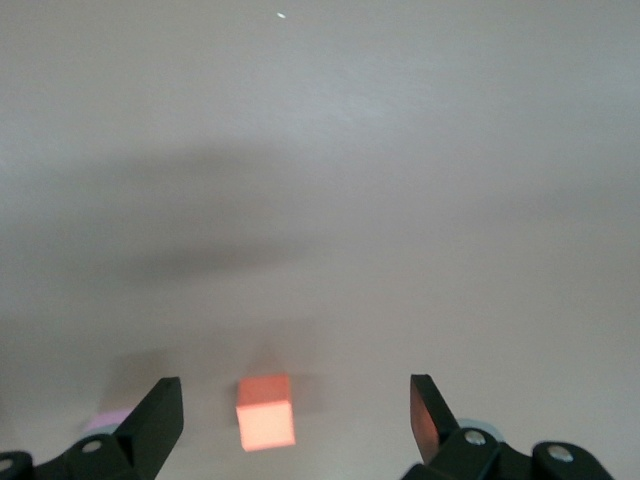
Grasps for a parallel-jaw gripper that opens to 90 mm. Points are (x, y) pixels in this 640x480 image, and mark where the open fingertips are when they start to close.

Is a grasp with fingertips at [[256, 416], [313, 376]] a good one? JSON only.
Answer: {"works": false, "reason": "finger_hits_object"}

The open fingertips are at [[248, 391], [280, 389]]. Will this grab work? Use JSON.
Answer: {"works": false, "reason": "too_narrow"}

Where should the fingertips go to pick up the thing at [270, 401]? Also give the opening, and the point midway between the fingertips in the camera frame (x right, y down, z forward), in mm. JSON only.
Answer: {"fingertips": [[232, 414], [299, 405]], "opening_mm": 84, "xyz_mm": [-70, 212, 487]}

